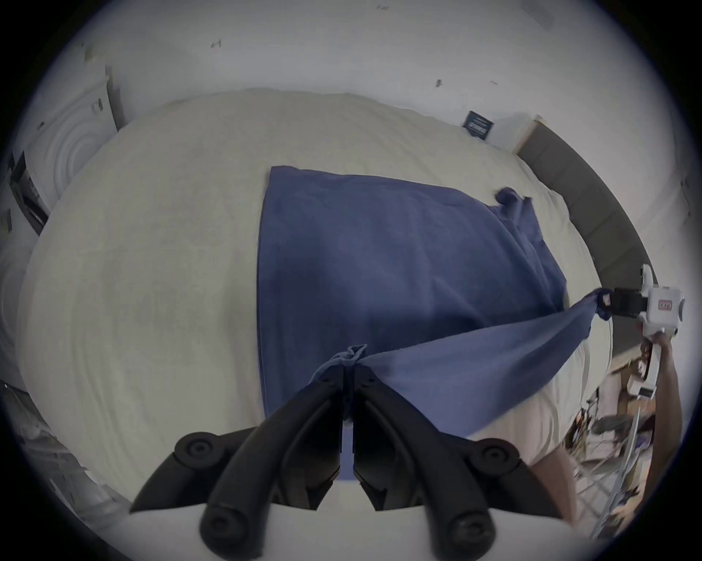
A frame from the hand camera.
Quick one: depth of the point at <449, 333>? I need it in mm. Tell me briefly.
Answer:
Looks like 215 mm.
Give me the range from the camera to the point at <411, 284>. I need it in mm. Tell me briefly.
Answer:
It's roughly 234 mm from the lens.
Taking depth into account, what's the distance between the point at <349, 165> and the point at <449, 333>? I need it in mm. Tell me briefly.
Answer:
It's about 298 mm.
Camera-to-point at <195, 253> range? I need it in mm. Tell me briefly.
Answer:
Looks like 191 mm.
